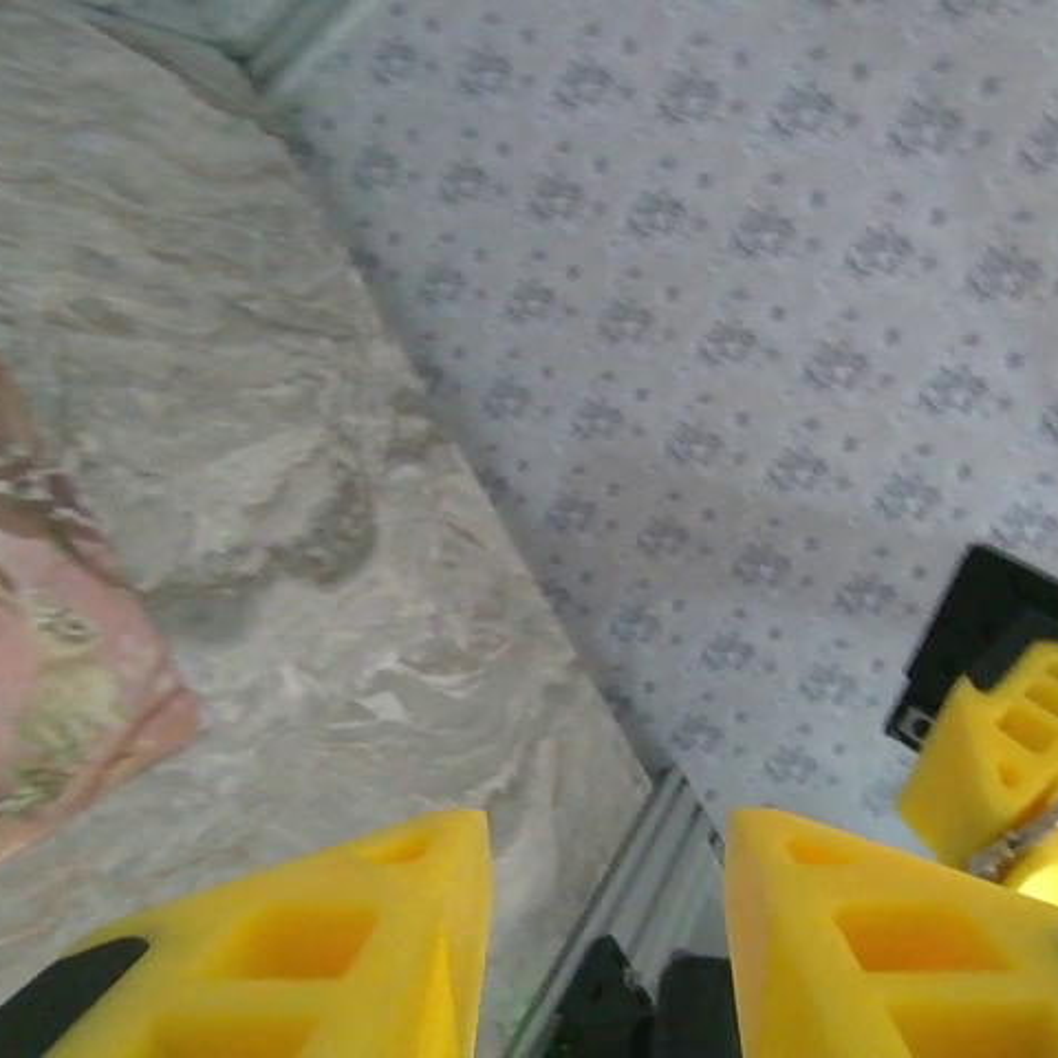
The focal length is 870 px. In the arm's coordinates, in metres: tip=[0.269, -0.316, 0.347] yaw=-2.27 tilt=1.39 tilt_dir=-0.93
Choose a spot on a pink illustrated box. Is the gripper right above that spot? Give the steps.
Pink illustrated box: at (34, 688)
Spot straight below the gripper: left of the picture
Error right in the picture ~ -0.006 m, after correcting for the viewing angle (in raw pixels, the point is right of the landing spot)
Error up in the picture ~ 0.131 m
Picture right, in the arm's axes = (cos(yaw), sin(yaw)) = (cos(-2.27), sin(-2.27)) = (-0.644, -0.765)
Picture up, in the arm's axes = (-sin(yaw), cos(yaw)) = (0.765, -0.644)
Move = error right * picture right + error up * picture up = -0.006 * (-0.644, -0.765) + 0.131 * (0.765, -0.644) = (0.104, -0.080) m
Target = tip + move = (0.269, -0.316) + (0.104, -0.080) = (0.373, -0.396) m
Length of the move = sqrt(0.104**2 + (-0.080)**2) = 0.131 m
Lined up (within 0.02 m)? 0.131 >= 0.02, so no
